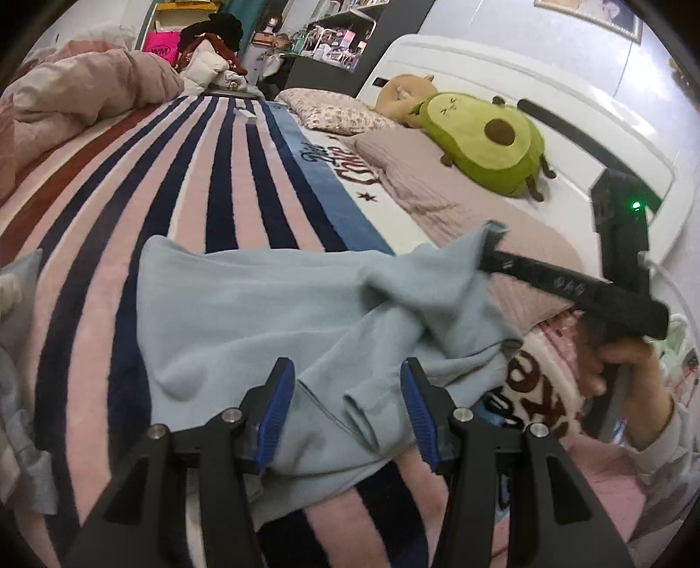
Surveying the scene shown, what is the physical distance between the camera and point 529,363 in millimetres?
261

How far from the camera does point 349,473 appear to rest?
0.398 ft

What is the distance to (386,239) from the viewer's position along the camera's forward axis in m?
0.357

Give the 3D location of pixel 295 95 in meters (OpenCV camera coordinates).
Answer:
(-0.225, -0.842, 0.894)

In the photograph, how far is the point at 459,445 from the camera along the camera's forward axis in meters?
0.066

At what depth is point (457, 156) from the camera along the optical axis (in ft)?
1.834

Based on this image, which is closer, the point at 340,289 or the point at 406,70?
the point at 340,289

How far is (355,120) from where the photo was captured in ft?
2.401

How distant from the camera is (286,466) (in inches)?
4.11

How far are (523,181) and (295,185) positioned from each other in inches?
21.18

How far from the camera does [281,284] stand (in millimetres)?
194

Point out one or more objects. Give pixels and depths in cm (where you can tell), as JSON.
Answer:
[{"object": "pink duvet", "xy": [74, 96]}, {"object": "white headboard", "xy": [503, 65]}, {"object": "avocado plush", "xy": [486, 140], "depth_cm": 50.9}]

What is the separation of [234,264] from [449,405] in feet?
0.592

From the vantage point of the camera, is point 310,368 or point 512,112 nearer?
point 310,368

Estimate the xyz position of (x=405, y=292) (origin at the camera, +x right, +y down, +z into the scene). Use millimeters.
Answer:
(38, -1, 178)

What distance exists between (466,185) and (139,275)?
1.881 feet

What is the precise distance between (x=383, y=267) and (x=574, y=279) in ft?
0.429

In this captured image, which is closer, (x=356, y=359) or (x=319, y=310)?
(x=356, y=359)
